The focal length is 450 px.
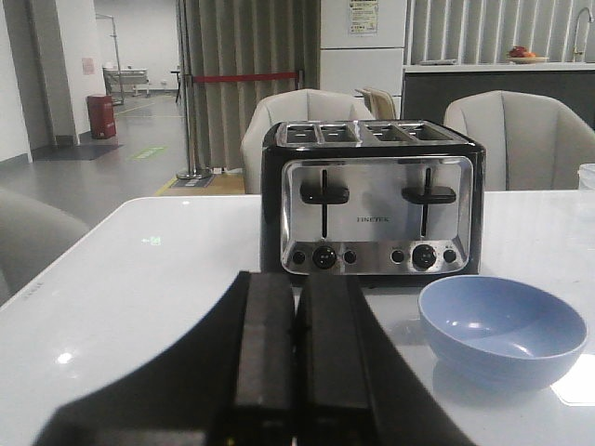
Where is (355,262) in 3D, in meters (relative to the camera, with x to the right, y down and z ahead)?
(0.066, 0.069, 0.525)

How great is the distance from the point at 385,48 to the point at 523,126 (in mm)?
2170

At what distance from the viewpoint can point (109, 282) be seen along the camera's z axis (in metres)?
0.57

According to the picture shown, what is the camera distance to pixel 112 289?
557mm

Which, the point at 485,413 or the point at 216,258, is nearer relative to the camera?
the point at 485,413

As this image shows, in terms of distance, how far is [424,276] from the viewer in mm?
529

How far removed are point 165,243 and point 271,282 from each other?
614 millimetres

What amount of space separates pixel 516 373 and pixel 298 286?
25.2 centimetres

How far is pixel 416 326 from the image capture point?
1.555 ft

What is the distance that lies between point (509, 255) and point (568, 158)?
90.8 cm

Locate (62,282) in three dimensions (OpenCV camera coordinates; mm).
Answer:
(-296, 101, 577)

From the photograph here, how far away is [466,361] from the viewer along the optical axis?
357 mm

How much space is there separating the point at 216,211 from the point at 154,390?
77.8 centimetres

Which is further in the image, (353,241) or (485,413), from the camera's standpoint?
(353,241)

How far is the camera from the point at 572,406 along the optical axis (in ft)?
1.20

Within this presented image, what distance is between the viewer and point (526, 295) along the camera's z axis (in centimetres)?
43.6

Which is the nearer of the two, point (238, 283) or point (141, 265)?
point (238, 283)

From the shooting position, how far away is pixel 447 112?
1.40 metres

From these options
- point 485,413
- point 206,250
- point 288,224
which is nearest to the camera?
point 485,413

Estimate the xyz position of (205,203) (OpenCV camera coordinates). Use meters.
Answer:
(-0.179, 0.001, 0.883)

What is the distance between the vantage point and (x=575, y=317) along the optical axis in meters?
0.39

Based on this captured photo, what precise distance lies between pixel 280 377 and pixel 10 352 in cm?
46.6

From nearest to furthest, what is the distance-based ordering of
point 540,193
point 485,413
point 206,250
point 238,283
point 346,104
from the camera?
point 238,283, point 485,413, point 206,250, point 540,193, point 346,104
